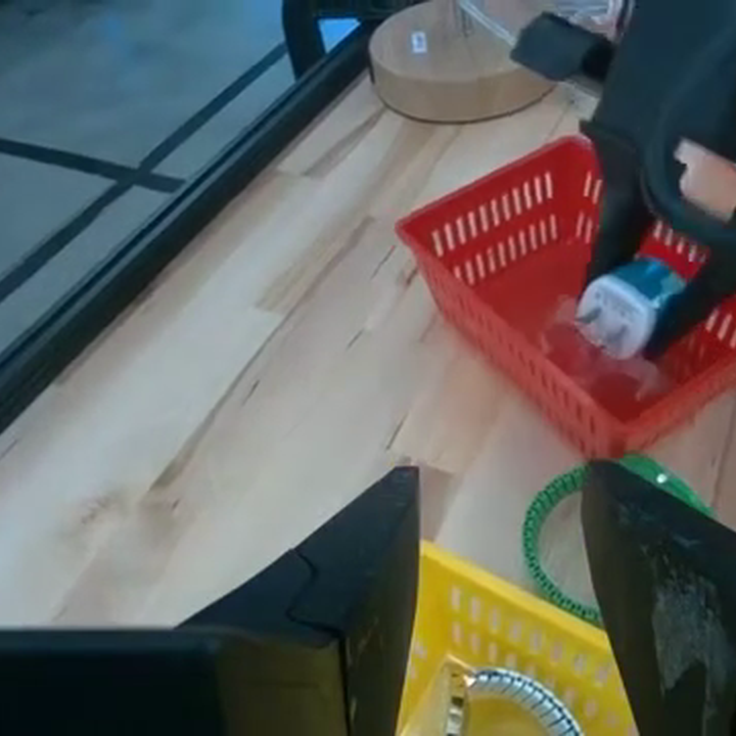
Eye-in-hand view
Straight-line distance, gripper fingertips to the charger at (628, 315) (centimeters)?
Answer: Approximately 16.1 cm.
